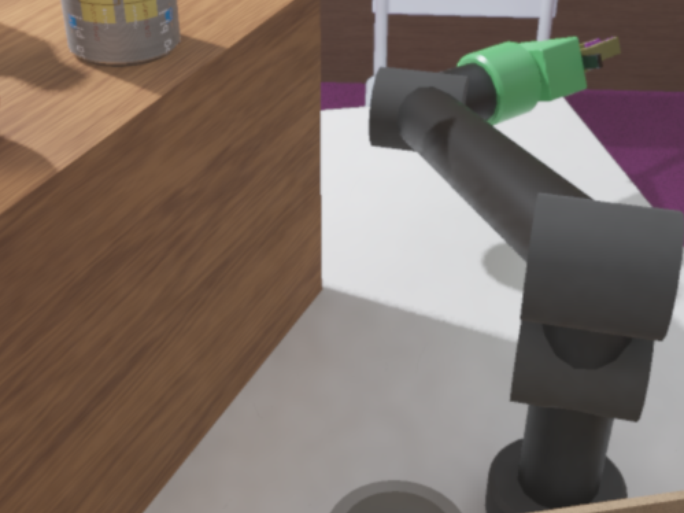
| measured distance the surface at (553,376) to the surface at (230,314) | 27.7 cm |
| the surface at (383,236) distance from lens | 104.8 cm |
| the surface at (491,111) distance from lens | 97.3 cm |
